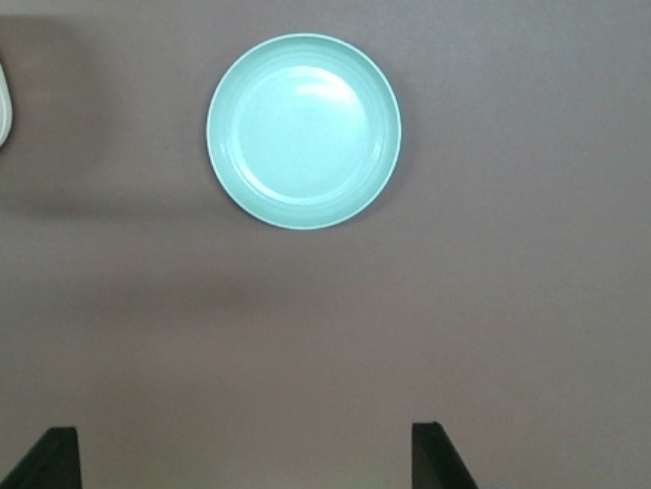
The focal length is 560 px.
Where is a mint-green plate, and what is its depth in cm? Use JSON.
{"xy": [304, 114], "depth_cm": 58.5}
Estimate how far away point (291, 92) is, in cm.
58.1
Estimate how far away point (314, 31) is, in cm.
57.5
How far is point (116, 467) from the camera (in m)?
0.690
